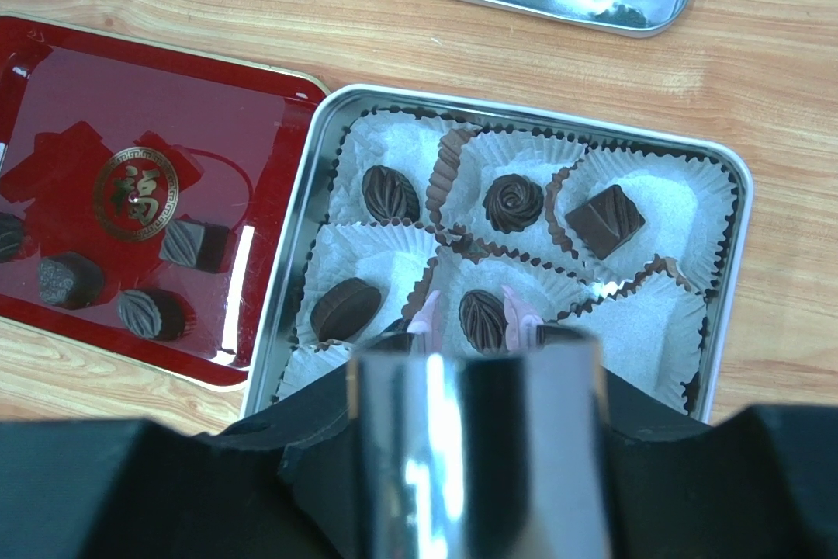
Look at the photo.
If tape were laid horizontally from the left edge of the picture, which would it reach only using more tape, the dark oval chocolate at (387, 191) or the round chocolate at (514, 196)? The round chocolate
Which side of the ridged chocolate at (4, 251) would you tap to send it away from the middle of the picture, left or right? Right
Poking the ridged chocolate at (4, 251) so it drifts toward the dark oval chocolate at (387, 191): left or right side, as the camera sees it? Left
